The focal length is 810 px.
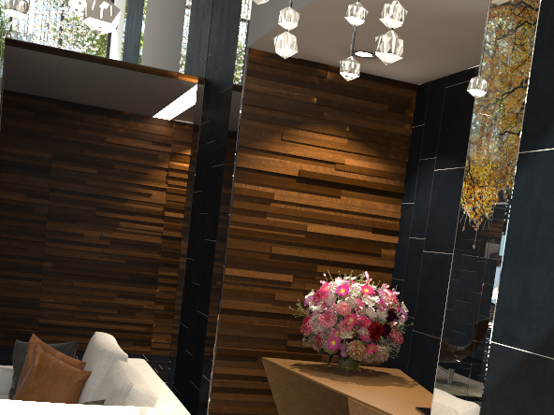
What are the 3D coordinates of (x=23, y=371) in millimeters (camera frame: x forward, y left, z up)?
(4566, 1412, -922)

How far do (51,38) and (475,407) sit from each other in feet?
17.4

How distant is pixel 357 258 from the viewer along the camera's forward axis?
5954 millimetres

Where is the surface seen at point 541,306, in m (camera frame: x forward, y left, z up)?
(2.12, -0.71, -0.26)

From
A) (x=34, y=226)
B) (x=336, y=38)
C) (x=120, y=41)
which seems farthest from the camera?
(x=34, y=226)

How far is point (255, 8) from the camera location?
567 centimetres

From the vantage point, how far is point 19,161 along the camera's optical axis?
31.0ft

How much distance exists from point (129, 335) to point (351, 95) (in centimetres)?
498

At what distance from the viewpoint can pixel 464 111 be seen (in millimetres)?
5361

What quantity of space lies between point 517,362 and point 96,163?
8.01 m

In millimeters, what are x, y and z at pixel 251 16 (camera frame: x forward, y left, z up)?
(5745, 157, 1255)

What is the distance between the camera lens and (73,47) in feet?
22.2

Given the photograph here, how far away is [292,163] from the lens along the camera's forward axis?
19.1 feet

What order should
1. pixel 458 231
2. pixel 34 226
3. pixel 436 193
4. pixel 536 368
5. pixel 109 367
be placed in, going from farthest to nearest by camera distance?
pixel 34 226 > pixel 436 193 > pixel 109 367 > pixel 458 231 > pixel 536 368

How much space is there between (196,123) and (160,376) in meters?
2.78

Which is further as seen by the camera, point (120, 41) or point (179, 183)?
point (179, 183)

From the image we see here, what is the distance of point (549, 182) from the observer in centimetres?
218

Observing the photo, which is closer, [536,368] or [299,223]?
[536,368]

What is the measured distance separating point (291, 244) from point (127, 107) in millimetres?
4234

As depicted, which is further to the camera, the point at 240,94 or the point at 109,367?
the point at 240,94

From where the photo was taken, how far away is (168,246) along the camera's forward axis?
987 centimetres

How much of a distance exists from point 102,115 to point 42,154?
80cm

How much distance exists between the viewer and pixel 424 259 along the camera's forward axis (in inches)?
220
